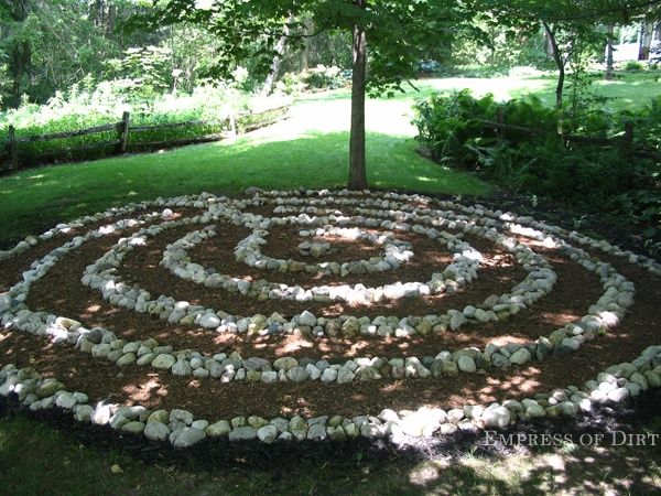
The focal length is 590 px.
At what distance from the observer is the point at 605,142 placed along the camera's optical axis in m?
9.37

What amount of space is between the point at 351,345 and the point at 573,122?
7.82 meters

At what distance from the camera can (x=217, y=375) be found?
440 centimetres

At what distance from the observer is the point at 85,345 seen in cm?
483

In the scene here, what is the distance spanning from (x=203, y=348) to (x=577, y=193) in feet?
22.9

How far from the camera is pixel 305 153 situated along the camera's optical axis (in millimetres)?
12719

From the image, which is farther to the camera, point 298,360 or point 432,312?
point 432,312

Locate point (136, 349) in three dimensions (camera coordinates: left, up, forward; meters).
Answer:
(1.56, -0.82, 4.73)

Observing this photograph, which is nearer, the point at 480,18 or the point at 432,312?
the point at 432,312

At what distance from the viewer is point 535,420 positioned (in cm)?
385

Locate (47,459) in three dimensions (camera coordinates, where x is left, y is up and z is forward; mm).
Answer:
(1682, -1256, 3504)

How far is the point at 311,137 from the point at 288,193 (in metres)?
5.78

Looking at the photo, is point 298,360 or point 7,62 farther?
point 7,62

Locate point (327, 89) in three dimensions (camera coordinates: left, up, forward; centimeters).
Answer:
(14, 794, 2956)

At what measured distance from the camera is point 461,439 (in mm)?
3654

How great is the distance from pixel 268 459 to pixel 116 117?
13847mm

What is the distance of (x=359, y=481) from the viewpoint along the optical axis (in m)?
3.31

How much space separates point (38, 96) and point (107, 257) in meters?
21.9

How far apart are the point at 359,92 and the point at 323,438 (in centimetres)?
659

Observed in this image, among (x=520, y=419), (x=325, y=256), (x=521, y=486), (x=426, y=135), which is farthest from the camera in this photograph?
(x=426, y=135)

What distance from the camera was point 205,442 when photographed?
12.0 feet

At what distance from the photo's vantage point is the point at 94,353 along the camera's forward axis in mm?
4754

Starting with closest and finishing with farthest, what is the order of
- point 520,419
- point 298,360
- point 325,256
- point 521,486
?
point 521,486, point 520,419, point 298,360, point 325,256
